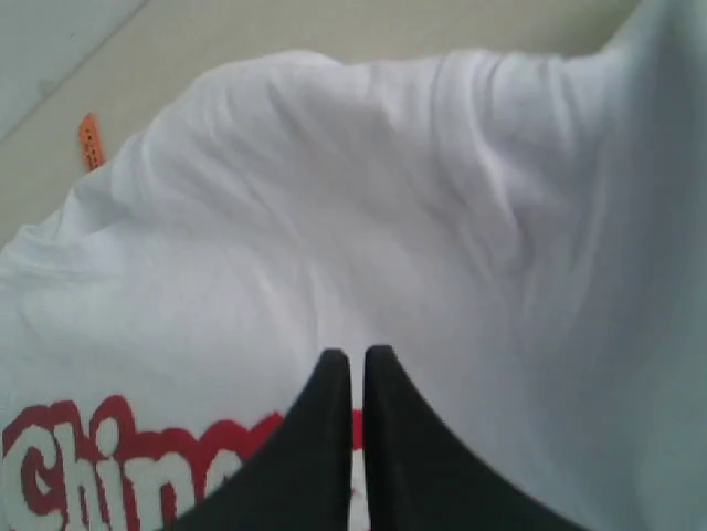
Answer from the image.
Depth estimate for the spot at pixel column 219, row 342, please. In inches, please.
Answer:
9.2 inches
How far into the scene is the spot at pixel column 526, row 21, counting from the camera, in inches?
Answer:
6.6 inches
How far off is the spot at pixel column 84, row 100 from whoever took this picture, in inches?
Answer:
12.4 inches
